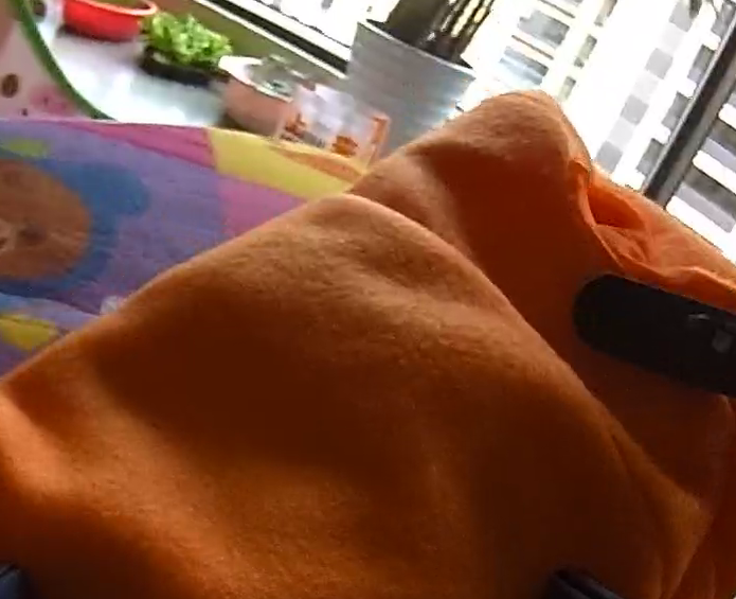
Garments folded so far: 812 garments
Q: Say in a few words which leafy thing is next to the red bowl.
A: The small green plant
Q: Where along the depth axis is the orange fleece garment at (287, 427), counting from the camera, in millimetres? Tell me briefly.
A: Measured from the camera, the orange fleece garment at (287, 427) is 137 millimetres away.
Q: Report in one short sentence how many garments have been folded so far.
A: 812 garments have been folded so far.
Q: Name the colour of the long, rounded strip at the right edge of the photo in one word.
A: Black
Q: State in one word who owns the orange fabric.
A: Unknown
